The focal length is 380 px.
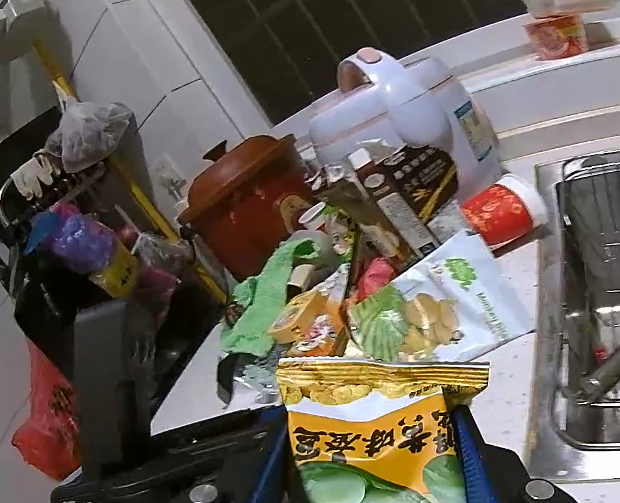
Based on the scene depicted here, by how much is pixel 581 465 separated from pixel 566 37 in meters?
0.532

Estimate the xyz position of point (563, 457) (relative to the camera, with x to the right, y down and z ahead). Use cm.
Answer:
(14.0, 11.1, 15.6)

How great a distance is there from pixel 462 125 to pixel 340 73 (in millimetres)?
189

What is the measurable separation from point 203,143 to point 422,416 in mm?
806

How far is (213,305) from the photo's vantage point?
1.076m

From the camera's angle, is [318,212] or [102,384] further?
[318,212]

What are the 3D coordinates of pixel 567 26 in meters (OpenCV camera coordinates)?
(0.328, -0.340, 0.376)

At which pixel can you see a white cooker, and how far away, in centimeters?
[401,106], 36.4 centimeters

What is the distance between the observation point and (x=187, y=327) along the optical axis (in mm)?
1023

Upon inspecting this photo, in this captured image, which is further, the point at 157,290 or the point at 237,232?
the point at 157,290

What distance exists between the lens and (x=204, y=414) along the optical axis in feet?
1.398

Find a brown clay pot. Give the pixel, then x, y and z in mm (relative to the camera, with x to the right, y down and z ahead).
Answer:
(245, 193), at (-94, -86, 548)

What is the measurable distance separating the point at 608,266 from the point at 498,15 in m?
0.605

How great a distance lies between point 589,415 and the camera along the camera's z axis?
16.4cm

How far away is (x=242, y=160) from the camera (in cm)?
56.4

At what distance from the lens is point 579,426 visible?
16.3cm

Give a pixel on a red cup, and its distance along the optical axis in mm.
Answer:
(501, 208), 326 mm

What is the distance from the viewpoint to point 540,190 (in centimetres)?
40.6

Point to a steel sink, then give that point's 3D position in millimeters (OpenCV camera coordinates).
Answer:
(576,436), at (150, 101, 160)

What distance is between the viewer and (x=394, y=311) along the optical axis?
30.9cm
